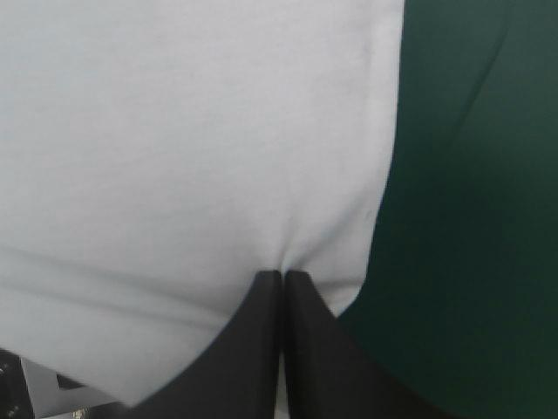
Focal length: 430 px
Q1. the cloth at (192, 131) further than 5 centimetres from cam
A1. Yes.

Q2. the spot at (232, 127) further than 6 centimetres from cam
A2. Yes.

Q3. the spot at (146, 234) further than 30 centimetres from cam
A3. No.

Q4. the spot at (364, 223) further than 7 centimetres from cam
A4. Yes.

